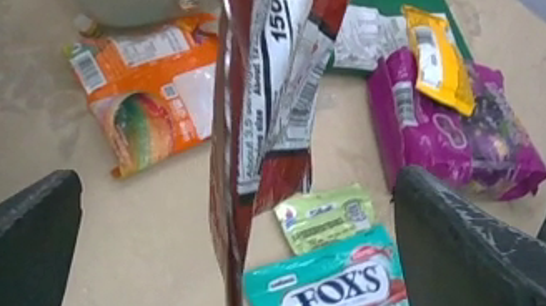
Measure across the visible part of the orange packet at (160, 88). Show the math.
True size: about 11.3 cm
Edge pixels: (138, 31), (185, 150)
Size in pixels = sqrt((185 - 138)^2 + (150 - 31)^2) = 128 px
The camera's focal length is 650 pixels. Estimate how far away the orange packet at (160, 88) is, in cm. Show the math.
Distance from the camera = focal length * true size / size in pixels = 650 * 11.3 / 128 = 57.4 cm
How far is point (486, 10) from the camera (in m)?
0.818
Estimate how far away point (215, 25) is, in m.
0.622
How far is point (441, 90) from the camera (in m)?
0.603
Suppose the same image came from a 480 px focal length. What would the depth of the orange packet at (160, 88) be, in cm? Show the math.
Distance from the camera = focal length * true size / size in pixels = 480 * 11.3 / 128 = 42.4 cm
